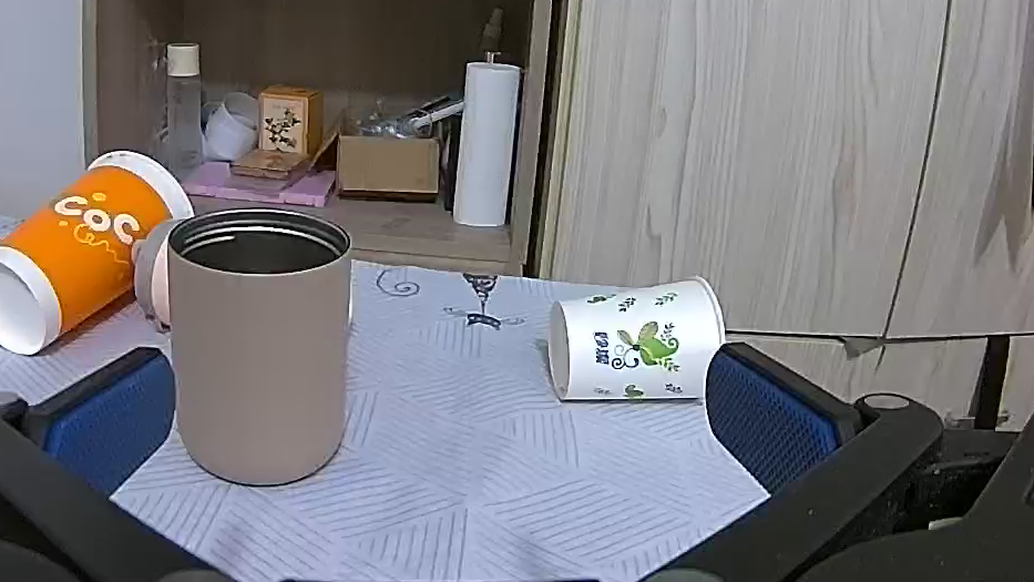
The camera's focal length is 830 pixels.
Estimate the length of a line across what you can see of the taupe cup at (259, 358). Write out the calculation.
Actual size ≈ 12.4 cm
Edge pixels: (259, 208), (259, 483)
Size in pixels = 483 - 208 = 275 px
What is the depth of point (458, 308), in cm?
54.2
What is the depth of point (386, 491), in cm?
35.1
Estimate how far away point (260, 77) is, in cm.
113.8
